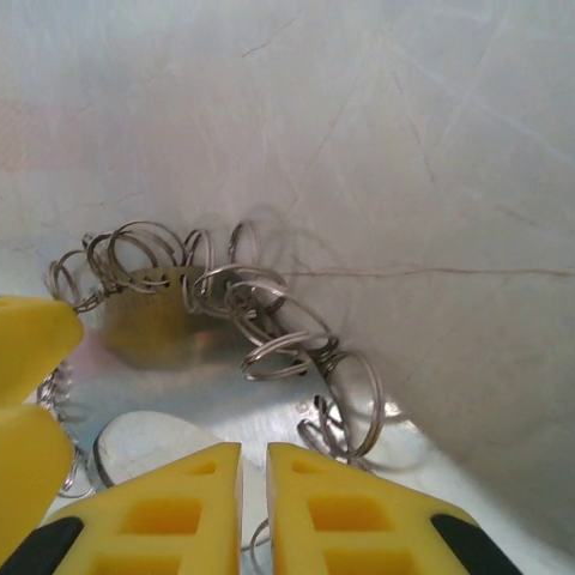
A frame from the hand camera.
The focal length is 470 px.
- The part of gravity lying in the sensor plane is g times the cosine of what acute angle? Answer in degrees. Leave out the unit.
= 48
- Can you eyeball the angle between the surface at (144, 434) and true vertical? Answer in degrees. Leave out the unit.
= 90
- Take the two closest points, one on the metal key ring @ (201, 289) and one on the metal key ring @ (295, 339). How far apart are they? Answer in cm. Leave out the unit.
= 1
